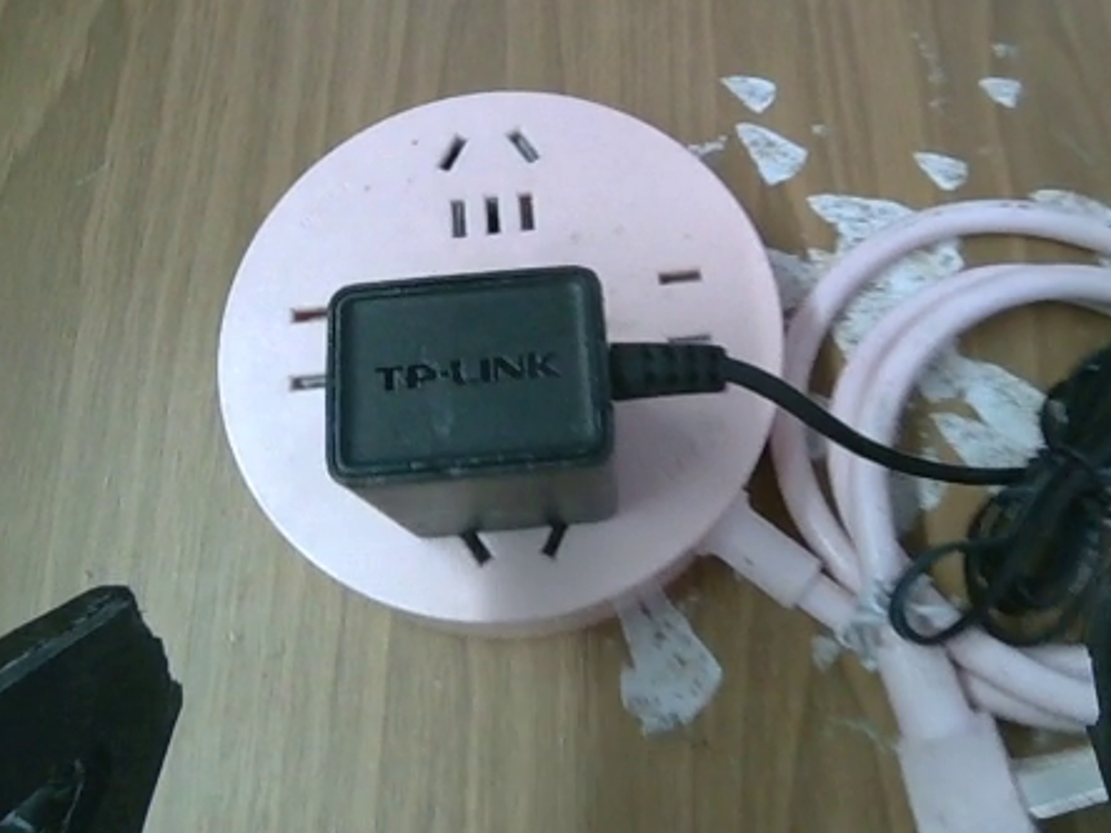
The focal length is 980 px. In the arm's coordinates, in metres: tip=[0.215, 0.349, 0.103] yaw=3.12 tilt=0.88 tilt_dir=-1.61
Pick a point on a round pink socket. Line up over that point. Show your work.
Round pink socket: at (476, 183)
Spot straight below the gripper: (621, 687)
Gap right in the picture ≈ -0.027 m
Gap up in the picture ≈ 0.087 m
Picture right, in the arm's axes = (cos(yaw), sin(yaw)) = (cos(3.12), sin(3.12)) = (-1.000, 0.022)
Picture up, in the arm's axes = (-sin(yaw), cos(yaw)) = (-0.022, -1.000)
Move = gap right × picture right + gap up × picture up = -0.027 × (-1.000, 0.022) + 0.087 × (-0.022, -1.000) = (0.025, -0.088) m
Target = tip + move = (0.215, 0.349) + (0.025, -0.088) = (0.240, 0.261) m
Distance to move = √(0.025² + (-0.088)²) = 0.091 m
Lined up to begin with (within 0.02 m)? 0.091 ≥ 0.02, so no
